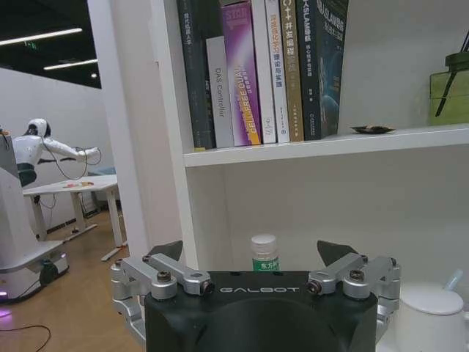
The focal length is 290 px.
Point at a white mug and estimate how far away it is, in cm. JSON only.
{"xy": [432, 319], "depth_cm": 38.9}
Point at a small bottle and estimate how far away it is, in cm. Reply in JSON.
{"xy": [262, 245], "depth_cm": 42.2}
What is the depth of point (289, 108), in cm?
40.3
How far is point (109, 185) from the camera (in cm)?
292.2
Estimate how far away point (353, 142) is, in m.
0.35
